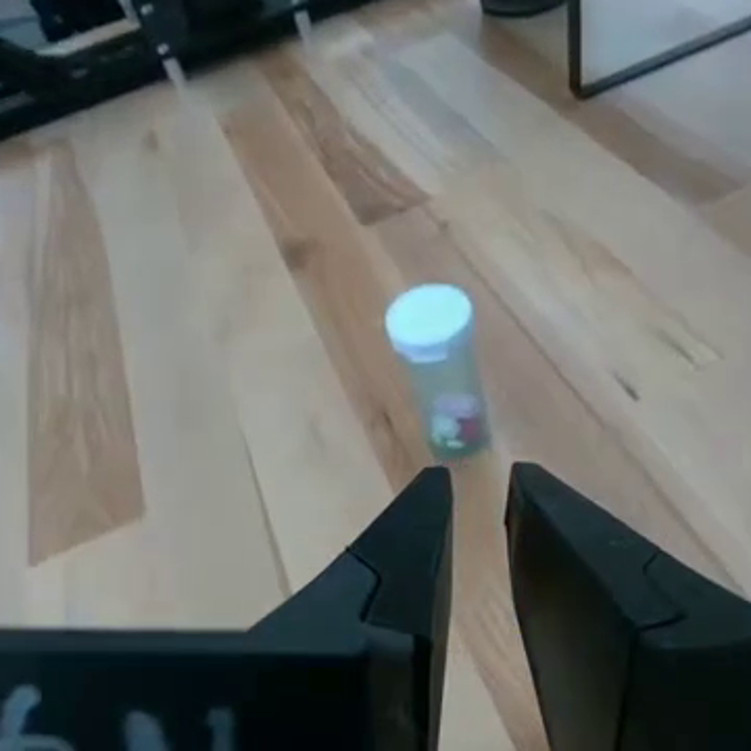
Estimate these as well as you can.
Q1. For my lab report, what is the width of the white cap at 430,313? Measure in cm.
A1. 2.6 centimetres.

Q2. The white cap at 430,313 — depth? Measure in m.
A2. 0.205 metres.

